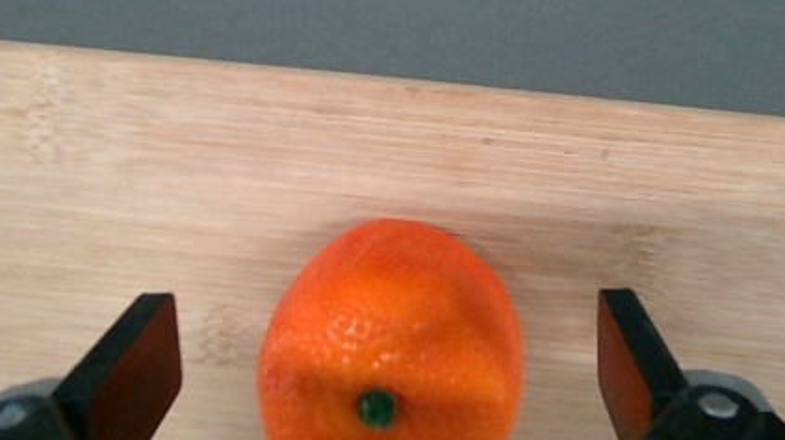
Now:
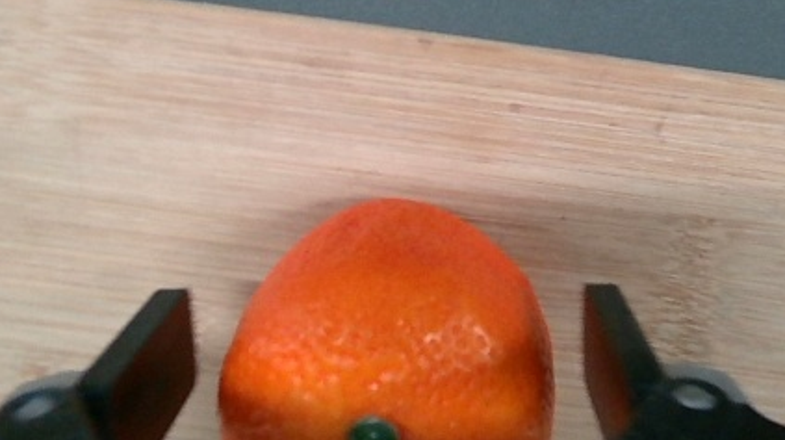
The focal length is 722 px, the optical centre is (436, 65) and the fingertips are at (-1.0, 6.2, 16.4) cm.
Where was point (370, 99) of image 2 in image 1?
[369, 138]
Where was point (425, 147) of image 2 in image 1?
[416, 176]
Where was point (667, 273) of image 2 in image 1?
[618, 273]
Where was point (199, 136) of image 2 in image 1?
[230, 172]
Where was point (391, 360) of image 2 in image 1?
[389, 344]
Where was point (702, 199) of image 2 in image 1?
[644, 211]
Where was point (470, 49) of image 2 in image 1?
[449, 94]
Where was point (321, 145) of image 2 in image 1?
[331, 177]
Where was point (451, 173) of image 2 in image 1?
[438, 196]
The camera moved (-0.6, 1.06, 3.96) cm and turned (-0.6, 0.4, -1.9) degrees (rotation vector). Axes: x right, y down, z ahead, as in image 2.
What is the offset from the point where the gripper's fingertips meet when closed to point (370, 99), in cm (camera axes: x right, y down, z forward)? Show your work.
Same point in image 1: (369, 138)
Lens distortion: small
With the camera's turn undone = (369, 138) rotated by (0.6, -0.4, 1.9) degrees = (362, 128)
Parallax in y = 128 − 99 = 29 px
Pixels from centre = 128 − 65 = 63 px
Depth = (focal length × move down − pixels from centre × move ahead) ÷ parallax = (722 × 1.06 − 63 × 3.96) ÷ 29 = (765.32 − 249.48) ÷ 29 = 515.84 ÷ 29 = 17.8 cm
Right of the camera = (x − centre x) × depth ÷ focal length = (370 − 436) × 17.8 ÷ 722 = -1.6 cm
Down from the camera = (y − centre y) × depth ÷ focal length = (99 − 65) × 17.8 ÷ 722 = 0.8 cm
Offset = (right, down, depth) − fingertips = (-1.6, 0.8, 17.8) − (-1.0, 6.2, 16.4) = (-0.6, -5.4, 1.4) cm
Between the fingers? no
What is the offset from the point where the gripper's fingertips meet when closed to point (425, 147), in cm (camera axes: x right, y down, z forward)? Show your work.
Same point in image 1: (416, 176)
Lens distortion: small
With the camera's turn undone = (416, 176) rotated by (0.6, -0.4, 1.9) degrees = (407, 167)
Parallax in y = 167 − 147 = 20 px
Pixels from centre = 167 − 65 = 102 px
Depth = (focal length × move down − pixels from centre × move ahead) ÷ parallax = (722 × 1.06 − 102 × 3.96) ÷ 20 = (765.32 − 403.92) ÷ 20 = 361.4 ÷ 20 = 18.1 cm
Right of the camera = (x − centre x) × depth ÷ focal length = (425 − 436) × 18.1 ÷ 722 = -0.3 cm
Down from the camera = (y − centre y) × depth ÷ focal length = (147 − 65) × 18.1 ÷ 722 = 2.1 cm
Offset = (right, down, depth) − fingertips = (-0.3, 2.1, 18.1) − (-1.0, 6.2, 16.4) = (0.7, -4.1, 1.7) cm
Between the fingers? no
